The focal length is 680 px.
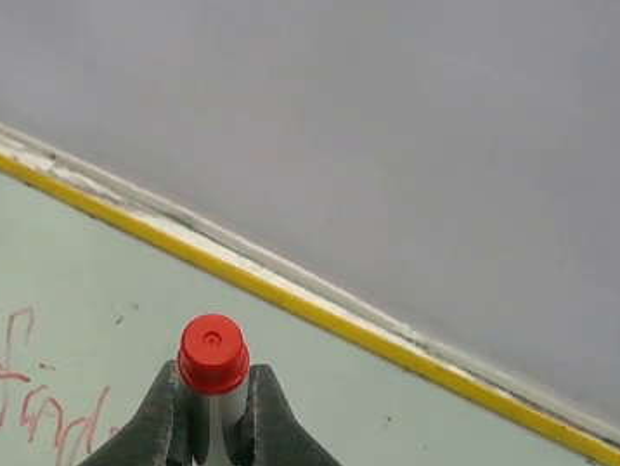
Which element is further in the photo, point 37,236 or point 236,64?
point 236,64

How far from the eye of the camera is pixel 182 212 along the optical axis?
714mm

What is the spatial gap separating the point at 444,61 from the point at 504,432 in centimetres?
45.0

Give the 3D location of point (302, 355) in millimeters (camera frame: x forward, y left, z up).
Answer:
(212, 3, -39)

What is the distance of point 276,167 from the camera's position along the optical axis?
0.68m

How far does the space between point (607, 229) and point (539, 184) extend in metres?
0.07

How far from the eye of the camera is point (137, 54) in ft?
2.28

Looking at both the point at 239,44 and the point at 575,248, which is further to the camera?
the point at 239,44

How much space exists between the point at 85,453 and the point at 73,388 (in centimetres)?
2.2

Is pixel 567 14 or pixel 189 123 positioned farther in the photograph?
pixel 189 123

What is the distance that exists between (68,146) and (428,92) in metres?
0.40

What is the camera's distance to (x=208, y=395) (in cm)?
11.4

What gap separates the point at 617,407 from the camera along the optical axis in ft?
2.05

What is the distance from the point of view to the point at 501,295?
63.5 cm

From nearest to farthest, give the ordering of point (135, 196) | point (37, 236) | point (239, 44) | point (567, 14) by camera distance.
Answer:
point (37, 236), point (567, 14), point (239, 44), point (135, 196)

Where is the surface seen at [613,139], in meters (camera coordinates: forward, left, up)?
(0.571, -0.243, 0.074)

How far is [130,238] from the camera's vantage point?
0.745 ft

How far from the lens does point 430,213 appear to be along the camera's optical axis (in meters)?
0.64

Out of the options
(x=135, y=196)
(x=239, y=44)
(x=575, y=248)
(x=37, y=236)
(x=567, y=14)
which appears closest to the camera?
(x=37, y=236)

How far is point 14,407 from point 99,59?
22.01 inches

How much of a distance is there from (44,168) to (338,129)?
30.5 centimetres

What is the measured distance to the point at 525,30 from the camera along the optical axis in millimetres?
573

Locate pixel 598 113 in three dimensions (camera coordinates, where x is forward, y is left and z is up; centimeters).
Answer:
(57.0, -22.9, 9.4)
